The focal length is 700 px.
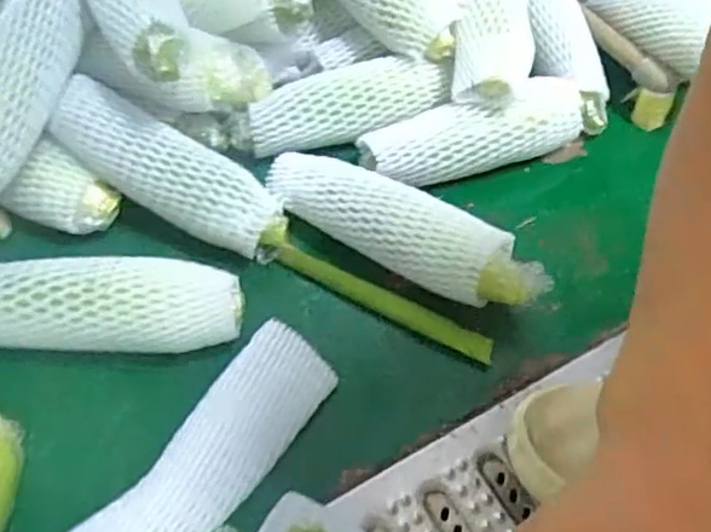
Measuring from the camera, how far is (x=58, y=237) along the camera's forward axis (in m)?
0.60

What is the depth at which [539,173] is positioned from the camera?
68.0 cm

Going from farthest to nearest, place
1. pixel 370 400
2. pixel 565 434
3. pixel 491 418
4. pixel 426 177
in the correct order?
pixel 426 177, pixel 370 400, pixel 491 418, pixel 565 434

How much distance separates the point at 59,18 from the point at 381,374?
0.39 m

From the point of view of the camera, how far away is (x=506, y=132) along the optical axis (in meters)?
0.63

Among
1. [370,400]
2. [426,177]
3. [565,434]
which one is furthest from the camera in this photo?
[426,177]

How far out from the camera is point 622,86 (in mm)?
707

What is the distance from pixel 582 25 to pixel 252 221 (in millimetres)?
412

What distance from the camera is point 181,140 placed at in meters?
0.58

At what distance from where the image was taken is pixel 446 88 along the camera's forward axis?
66.8 cm

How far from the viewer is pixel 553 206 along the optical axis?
67.7 cm

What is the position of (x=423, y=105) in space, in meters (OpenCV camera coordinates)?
(0.065, -0.151, 0.664)

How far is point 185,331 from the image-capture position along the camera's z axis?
1.698ft

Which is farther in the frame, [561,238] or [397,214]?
[561,238]

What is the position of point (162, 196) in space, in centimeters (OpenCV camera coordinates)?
(-15.7, -5.7, 57.1)

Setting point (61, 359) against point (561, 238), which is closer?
point (61, 359)

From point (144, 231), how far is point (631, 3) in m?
0.58

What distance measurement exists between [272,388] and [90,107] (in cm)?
27.7

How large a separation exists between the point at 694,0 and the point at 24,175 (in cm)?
73.2

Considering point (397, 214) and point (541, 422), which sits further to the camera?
point (397, 214)

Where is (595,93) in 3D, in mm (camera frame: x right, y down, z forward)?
(235, -168, 687)

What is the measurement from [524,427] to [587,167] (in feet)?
1.08

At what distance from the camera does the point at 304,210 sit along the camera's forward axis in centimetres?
59.6
